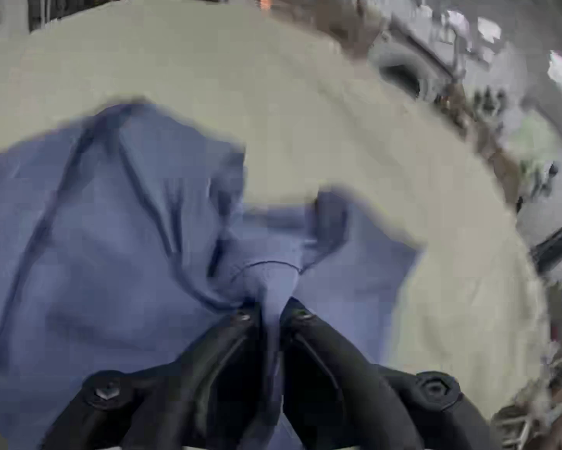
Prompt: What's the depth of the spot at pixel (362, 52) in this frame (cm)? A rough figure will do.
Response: 108 cm

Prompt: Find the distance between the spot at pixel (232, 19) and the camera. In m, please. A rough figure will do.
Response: 0.38 m

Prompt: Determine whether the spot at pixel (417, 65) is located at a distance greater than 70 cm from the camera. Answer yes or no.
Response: yes

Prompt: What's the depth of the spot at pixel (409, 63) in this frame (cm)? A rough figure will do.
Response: 101 cm

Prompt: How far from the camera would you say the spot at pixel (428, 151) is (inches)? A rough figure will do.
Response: 17 in

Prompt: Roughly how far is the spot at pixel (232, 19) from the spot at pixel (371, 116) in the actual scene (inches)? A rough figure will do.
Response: 17 in

